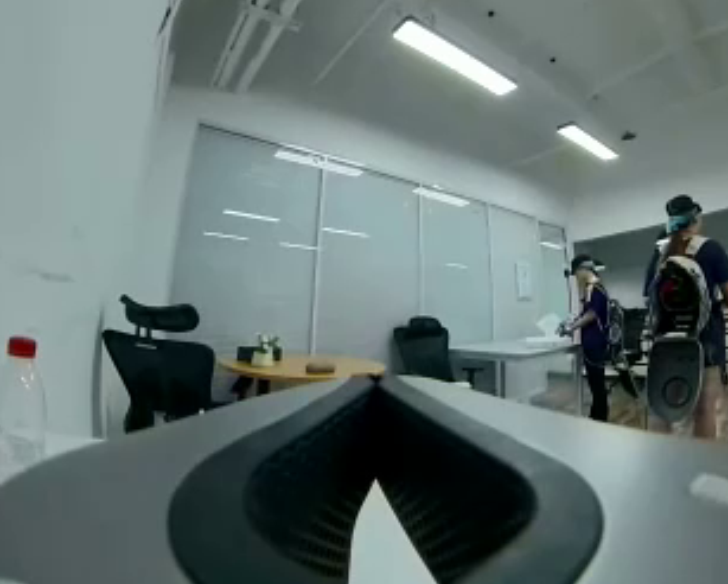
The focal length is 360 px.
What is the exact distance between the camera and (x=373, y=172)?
9.903ft

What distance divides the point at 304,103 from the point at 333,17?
0.769 metres

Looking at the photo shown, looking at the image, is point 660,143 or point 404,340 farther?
point 660,143

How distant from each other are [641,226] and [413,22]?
178.23 inches

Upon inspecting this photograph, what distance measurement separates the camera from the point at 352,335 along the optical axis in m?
2.859

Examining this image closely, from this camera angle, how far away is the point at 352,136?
2.909 meters

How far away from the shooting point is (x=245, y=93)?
2395 mm

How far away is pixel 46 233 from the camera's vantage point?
493 mm

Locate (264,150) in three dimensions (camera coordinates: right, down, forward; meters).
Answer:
(-0.764, -1.047, 2.499)

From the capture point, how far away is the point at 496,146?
4049 mm

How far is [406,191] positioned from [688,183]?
13.490ft

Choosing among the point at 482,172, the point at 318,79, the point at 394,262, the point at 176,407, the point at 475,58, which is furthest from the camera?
the point at 482,172

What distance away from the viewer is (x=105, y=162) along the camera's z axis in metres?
0.838

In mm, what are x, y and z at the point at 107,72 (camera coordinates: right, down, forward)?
(-583, -460, 598)

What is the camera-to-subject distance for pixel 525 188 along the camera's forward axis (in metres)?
4.352

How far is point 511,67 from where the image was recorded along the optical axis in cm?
291.3

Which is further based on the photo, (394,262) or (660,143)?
(660,143)

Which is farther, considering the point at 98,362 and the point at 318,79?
the point at 318,79

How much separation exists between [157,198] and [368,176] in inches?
67.53

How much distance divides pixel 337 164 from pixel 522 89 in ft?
7.457

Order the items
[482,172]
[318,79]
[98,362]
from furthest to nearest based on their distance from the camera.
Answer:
[482,172] > [318,79] > [98,362]

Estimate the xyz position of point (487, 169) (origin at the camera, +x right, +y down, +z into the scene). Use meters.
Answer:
(1.473, -1.410, 3.917)

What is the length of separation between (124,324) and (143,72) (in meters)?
1.302
